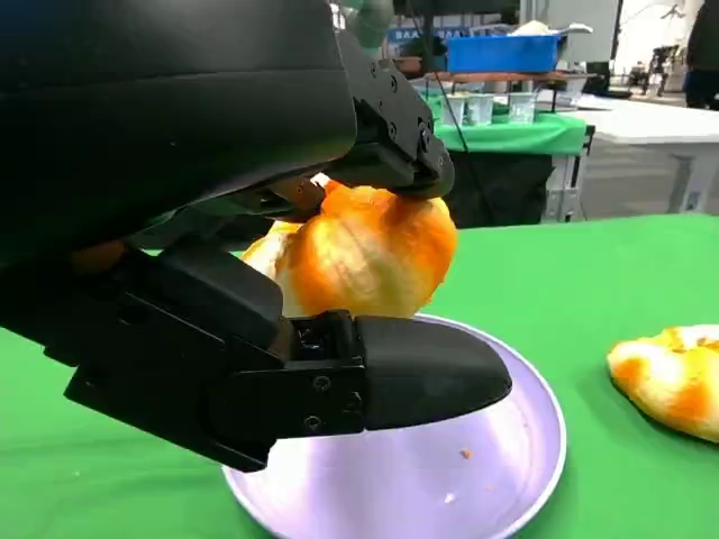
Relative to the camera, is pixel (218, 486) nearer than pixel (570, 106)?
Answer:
Yes
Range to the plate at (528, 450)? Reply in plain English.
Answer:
Maybe 0.249 m.
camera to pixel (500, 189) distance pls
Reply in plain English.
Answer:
Somewhere near 0.936 m.
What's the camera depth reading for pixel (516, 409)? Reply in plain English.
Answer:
I'd say 0.277 m.
